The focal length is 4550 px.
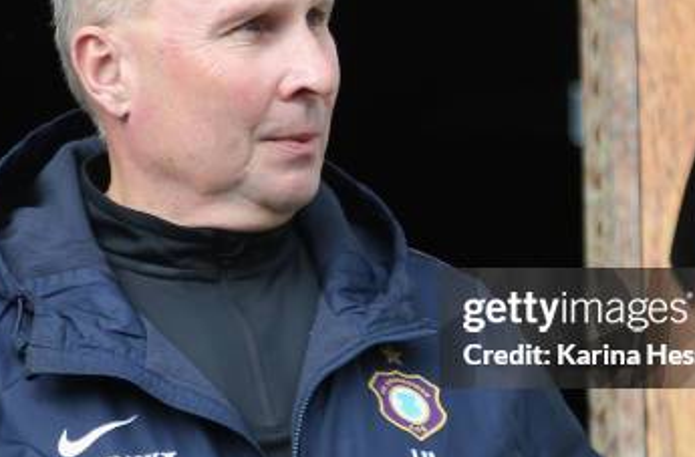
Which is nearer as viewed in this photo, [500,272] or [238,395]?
[238,395]

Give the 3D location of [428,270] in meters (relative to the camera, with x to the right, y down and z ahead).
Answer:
(0.09, 0.05, 5.06)

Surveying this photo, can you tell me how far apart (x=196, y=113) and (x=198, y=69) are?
58mm

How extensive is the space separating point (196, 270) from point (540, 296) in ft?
4.48

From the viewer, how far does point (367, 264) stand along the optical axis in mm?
4930

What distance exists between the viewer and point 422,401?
4.66 metres

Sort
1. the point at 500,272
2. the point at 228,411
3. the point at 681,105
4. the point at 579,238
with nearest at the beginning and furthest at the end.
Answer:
1. the point at 228,411
2. the point at 500,272
3. the point at 681,105
4. the point at 579,238

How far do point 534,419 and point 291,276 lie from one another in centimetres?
32

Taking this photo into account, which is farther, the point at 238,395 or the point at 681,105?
the point at 681,105

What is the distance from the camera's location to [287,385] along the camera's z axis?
4.65 m

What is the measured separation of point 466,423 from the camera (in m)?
4.67

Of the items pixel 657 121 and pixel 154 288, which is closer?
pixel 154 288

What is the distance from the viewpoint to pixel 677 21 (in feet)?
26.0

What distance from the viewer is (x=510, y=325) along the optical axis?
528 cm

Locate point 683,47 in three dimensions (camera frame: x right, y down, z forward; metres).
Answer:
(0.58, -0.31, 7.89)

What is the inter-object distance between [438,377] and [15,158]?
25.9 inches

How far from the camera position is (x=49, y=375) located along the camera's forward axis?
4.51 m

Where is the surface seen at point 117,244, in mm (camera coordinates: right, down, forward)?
(-246, 17, 4866)

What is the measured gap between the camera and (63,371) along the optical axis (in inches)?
174

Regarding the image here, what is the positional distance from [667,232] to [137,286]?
3.22 meters

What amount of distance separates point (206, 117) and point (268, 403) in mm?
354

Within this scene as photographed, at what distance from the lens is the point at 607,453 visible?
26.9 ft

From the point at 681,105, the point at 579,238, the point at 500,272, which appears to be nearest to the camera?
the point at 500,272
